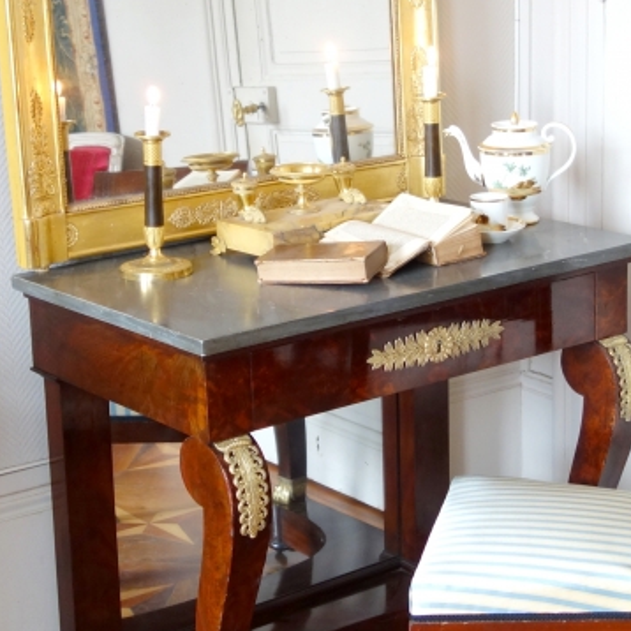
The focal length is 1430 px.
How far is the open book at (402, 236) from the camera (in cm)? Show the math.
Edge pixels: (323, 239), (469, 207)
Physical size: about 24.9 cm
Apparent size = sqrt((469 - 323)^2 + (239 - 207)^2) = 149 px
Distance = focal length * physical size / apparent size = 1430 * 24.9 / 149 = 239.0 cm
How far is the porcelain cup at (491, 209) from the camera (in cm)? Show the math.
Edge pixels: (470, 205), (512, 205)
Physical size: about 7.4 cm
Apparent size = 512 - 470 = 42 px
Distance = focal length * physical size / apparent size = 1430 * 7.4 / 42 = 252.0 cm
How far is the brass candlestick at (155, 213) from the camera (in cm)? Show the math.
Edge pixels: (157, 132), (157, 278)
Physical size: about 23.2 cm
Apparent size = 278 - 132 = 146 px
Distance = focal length * physical size / apparent size = 1430 * 23.2 / 146 = 227.2 cm
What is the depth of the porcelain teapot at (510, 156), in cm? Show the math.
Edge pixels: (446, 135), (572, 132)
Physical size: about 22.7 cm
Apparent size = sqrt((572 - 446)^2 + (135 - 132)^2) = 126 px
Distance = focal length * physical size / apparent size = 1430 * 22.7 / 126 = 257.6 cm
